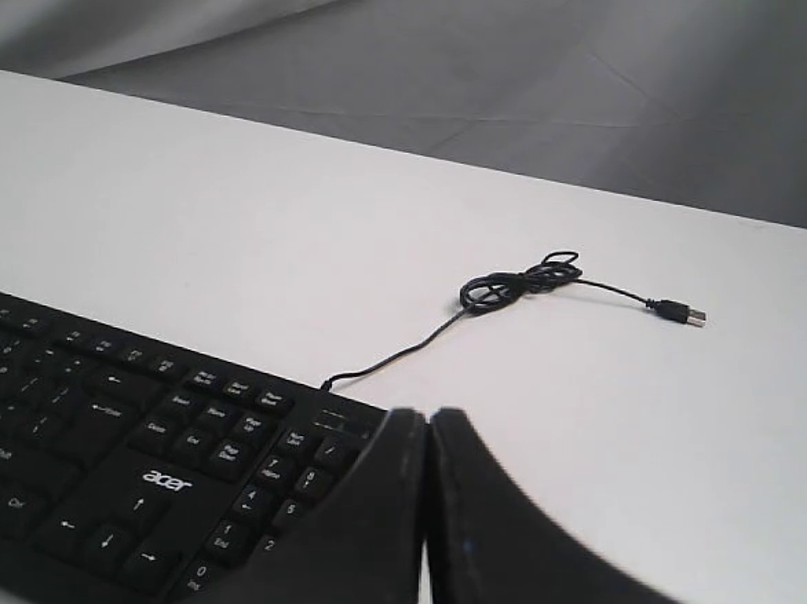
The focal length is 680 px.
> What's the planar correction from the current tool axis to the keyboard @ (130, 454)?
12.9 cm left, 9.9 cm down
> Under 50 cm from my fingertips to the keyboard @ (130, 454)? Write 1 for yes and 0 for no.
1
